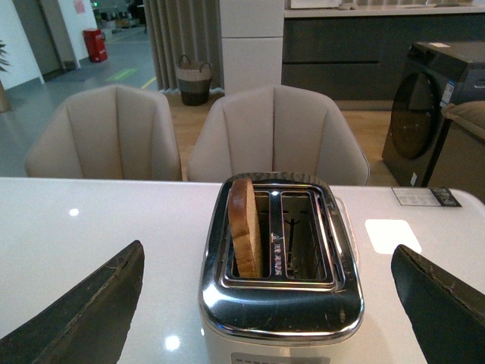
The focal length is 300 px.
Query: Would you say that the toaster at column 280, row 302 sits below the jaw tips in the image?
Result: Yes.
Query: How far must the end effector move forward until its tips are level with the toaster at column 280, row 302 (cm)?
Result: Moving straight along its axis, the tool tip reaches the level of the toaster at column 280, row 302 after 9.8 cm.
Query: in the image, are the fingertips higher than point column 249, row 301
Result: Yes.
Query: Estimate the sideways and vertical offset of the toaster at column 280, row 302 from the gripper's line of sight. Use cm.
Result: Relative to where the gripper currently aims, the toaster at column 280, row 302 lies 2.5 cm right and 14.8 cm down.
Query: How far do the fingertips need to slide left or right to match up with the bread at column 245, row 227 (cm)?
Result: With respect to the gripper tips, the lateral displacement of the bread at column 245, row 227 is 0.5 cm left.
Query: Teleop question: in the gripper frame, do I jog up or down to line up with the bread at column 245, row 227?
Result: For pointing at the bread at column 245, row 227, the required vertical shift in the end effector's frame is down.
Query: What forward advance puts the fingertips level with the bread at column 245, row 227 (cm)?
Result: In the gripper's forward direction, the gap from the tips to the bread at column 245, row 227 measures 16.1 cm.
